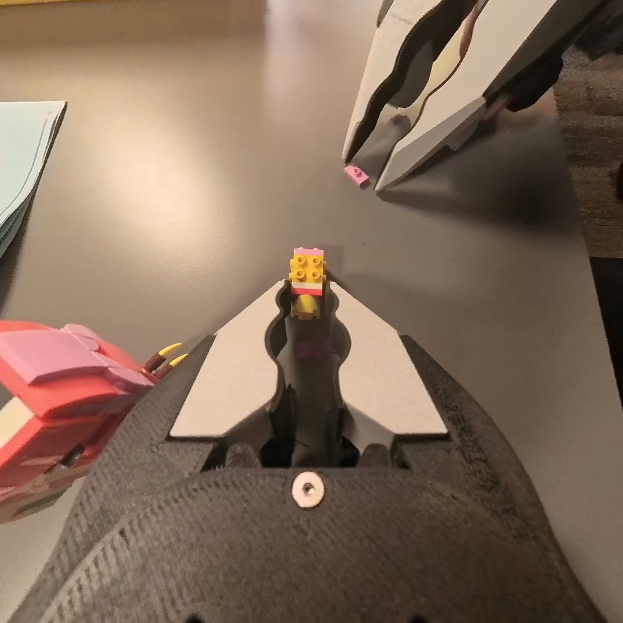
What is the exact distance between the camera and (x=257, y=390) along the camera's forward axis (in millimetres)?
74

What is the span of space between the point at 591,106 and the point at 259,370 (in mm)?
1688

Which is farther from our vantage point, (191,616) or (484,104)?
(484,104)

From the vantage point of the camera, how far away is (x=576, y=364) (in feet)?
0.456

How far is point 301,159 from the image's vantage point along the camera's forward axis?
182 mm

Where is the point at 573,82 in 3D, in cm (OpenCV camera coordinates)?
(107.3, -93.8, 107.1)

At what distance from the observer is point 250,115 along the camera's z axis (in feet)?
0.640

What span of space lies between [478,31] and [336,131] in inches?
3.55

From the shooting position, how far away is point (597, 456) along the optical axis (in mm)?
126

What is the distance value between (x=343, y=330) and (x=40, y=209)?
0.222m

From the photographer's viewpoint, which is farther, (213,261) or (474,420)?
(213,261)

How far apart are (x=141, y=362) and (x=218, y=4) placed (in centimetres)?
31.5

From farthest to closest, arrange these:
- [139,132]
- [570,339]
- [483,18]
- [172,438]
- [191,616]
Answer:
[139,132] > [570,339] > [483,18] > [172,438] > [191,616]

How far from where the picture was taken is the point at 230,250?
16.4 cm

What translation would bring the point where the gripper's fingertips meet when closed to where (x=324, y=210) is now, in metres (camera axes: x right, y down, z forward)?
(0.009, -0.051, 0.018)

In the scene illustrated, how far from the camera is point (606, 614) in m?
0.109

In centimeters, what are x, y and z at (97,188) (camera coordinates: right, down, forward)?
(-14.7, -8.4, 17.9)

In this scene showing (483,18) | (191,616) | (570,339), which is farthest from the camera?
(570,339)

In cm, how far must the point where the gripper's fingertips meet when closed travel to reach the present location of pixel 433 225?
8.7

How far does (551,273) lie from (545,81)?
4.13 inches

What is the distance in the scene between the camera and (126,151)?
7.41 inches

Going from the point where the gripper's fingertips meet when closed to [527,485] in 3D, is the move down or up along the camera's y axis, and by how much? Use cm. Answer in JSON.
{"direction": "down", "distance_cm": 5.2}

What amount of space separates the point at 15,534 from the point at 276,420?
6.28 inches

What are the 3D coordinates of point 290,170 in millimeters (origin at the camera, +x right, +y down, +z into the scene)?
(-15, -97, 180)

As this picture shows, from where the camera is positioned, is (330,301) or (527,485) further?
(330,301)

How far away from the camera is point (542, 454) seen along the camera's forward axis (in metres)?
0.127

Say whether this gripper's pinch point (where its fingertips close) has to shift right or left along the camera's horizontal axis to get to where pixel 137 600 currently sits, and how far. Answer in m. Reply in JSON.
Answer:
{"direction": "left", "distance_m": 0.025}
